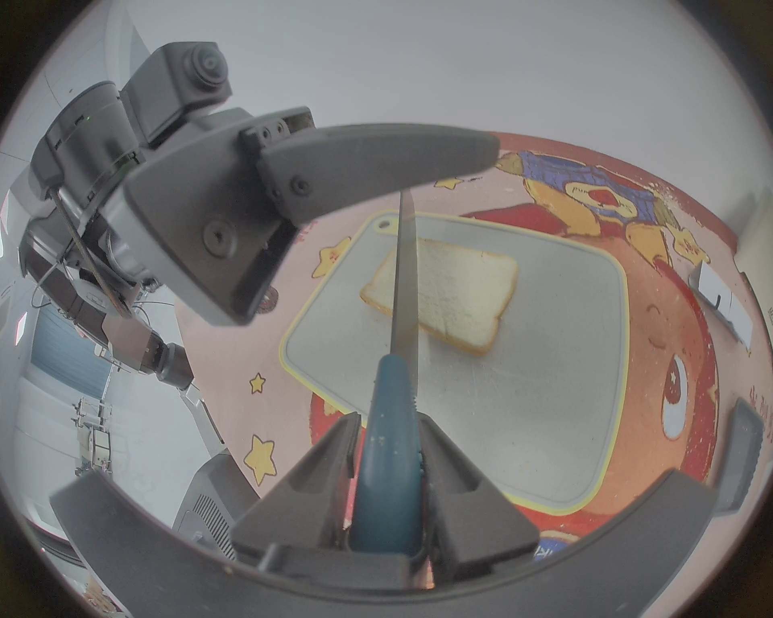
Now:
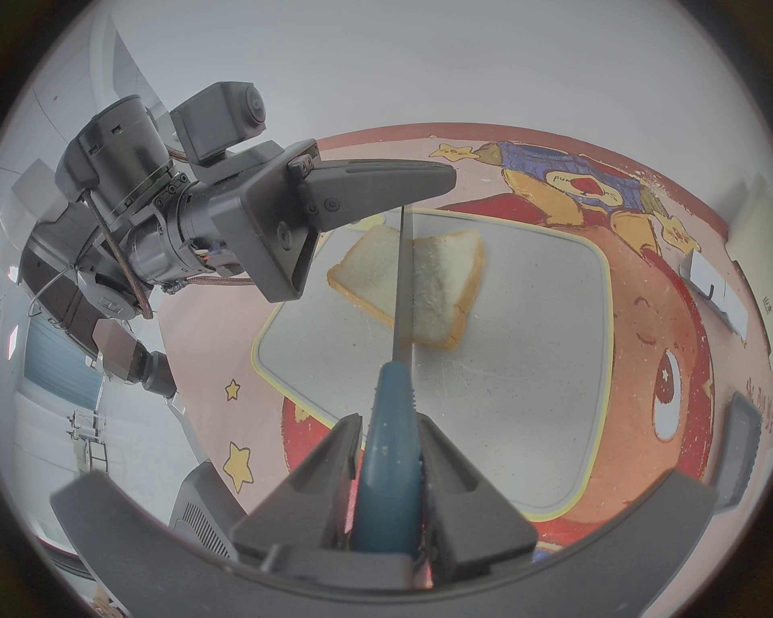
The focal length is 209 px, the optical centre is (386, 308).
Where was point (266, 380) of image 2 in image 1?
[294, 376]
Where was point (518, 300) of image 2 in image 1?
[542, 306]
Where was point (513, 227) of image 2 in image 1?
[536, 237]
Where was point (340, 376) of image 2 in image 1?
[371, 374]
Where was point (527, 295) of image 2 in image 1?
[550, 302]
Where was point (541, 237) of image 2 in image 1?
[563, 247]
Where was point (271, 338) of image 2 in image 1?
[300, 336]
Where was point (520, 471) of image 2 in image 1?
[542, 466]
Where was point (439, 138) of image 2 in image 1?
hidden
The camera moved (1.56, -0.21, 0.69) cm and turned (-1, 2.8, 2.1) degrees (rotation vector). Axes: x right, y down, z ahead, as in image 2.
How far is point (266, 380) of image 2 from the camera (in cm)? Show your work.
Same point in image 1: (294, 376)
Lens distortion: too large to triangulate
Depth by eye ~ 15.4 cm
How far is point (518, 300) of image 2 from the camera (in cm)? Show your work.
Same point in image 1: (542, 306)
Lens distortion: too large to triangulate
Depth by eye ~ 12.7 cm
